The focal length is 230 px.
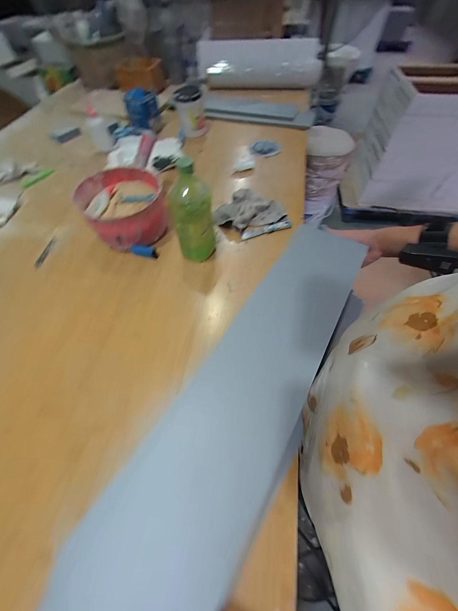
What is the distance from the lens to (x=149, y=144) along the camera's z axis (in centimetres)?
59.1

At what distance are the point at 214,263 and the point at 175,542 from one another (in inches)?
18.53

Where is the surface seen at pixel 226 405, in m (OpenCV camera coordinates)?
(-0.004, 0.174, 0.405)

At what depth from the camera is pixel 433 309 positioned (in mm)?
202

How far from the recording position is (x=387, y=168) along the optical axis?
140.9 cm

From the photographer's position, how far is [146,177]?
0.585 meters

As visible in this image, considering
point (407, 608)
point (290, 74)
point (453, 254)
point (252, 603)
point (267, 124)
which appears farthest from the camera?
point (290, 74)

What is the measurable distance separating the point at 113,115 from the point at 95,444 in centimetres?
119.8

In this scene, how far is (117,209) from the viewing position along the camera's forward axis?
1.858 feet

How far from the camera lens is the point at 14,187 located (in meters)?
0.738

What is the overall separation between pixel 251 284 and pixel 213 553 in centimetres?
43.3

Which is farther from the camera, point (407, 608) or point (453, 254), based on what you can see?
point (453, 254)

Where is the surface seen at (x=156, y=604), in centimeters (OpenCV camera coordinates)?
(-7.1, 29.2, 22.7)

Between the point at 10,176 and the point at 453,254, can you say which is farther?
the point at 10,176

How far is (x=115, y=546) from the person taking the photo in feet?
0.821

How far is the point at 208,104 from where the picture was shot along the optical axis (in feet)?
2.978

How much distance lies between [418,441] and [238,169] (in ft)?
2.533

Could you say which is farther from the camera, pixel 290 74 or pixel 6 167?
pixel 290 74

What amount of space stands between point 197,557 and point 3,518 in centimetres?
27.9

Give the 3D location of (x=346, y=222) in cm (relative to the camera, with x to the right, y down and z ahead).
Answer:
(85.8, -60.3, 169.5)

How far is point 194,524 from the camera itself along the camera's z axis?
291 mm

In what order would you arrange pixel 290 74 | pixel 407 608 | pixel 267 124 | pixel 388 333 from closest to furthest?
pixel 407 608 → pixel 388 333 → pixel 267 124 → pixel 290 74

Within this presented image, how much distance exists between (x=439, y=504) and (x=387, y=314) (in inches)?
5.51
